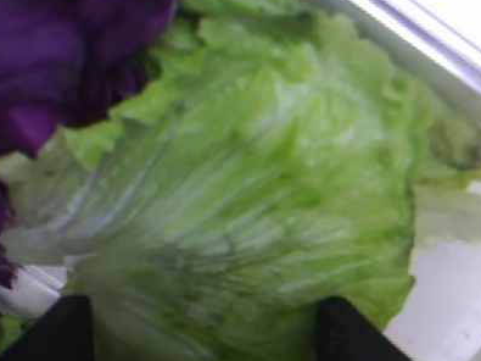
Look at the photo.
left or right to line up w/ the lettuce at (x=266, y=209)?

right

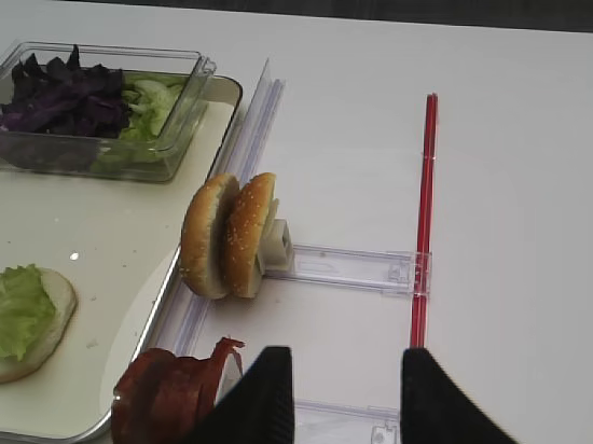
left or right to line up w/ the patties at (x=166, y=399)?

left

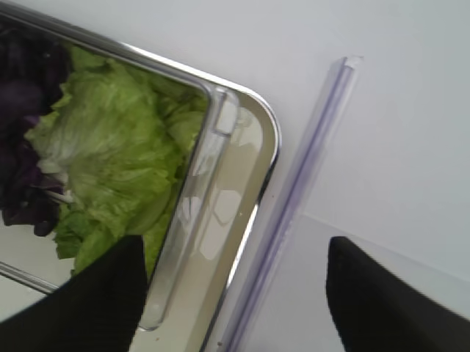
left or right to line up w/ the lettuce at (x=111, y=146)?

left

